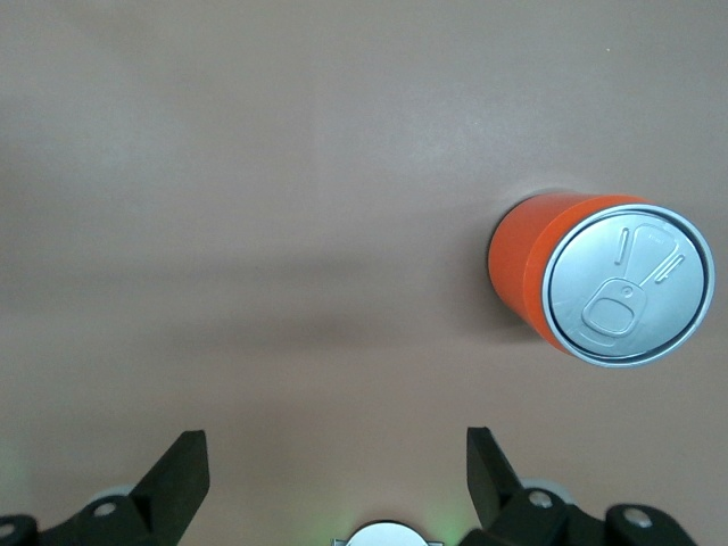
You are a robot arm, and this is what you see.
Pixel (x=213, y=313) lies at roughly 67cm from the camera.
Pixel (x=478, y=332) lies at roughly 65cm from the camera.
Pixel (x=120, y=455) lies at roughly 73cm from the camera.
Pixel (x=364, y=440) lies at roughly 70cm from the camera.
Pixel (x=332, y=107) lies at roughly 60cm from the camera.
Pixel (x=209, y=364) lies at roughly 69cm from the camera.
